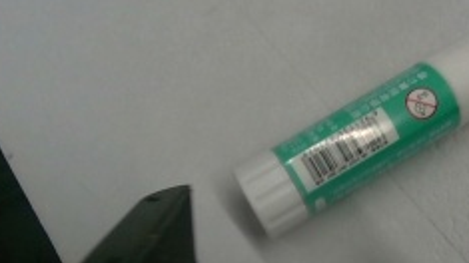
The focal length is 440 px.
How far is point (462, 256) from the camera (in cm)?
14.4
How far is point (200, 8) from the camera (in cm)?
18.2
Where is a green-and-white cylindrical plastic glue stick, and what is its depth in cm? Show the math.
Location: (310, 172)
Endpoints: (365, 96), (401, 158)
Size in pixels = sqrt((401 - 365)**2 + (158 - 96)**2) = 72 px
Real size ~ 2.3 cm
Distance = focal length * real size / size in pixels = 440 * 2.3 / 72 = 14.1 cm
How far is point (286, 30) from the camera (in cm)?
17.6
